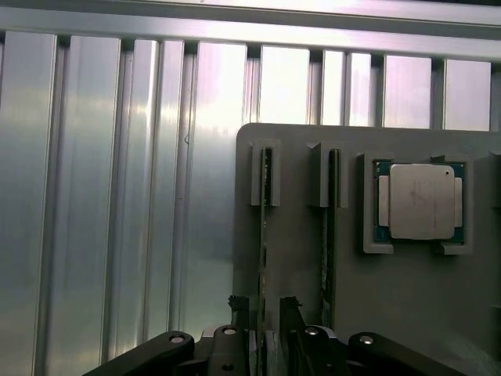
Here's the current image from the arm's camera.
What does the square silver processor seen at <421, 188> measure across (inches)?
About 1.5 inches across.
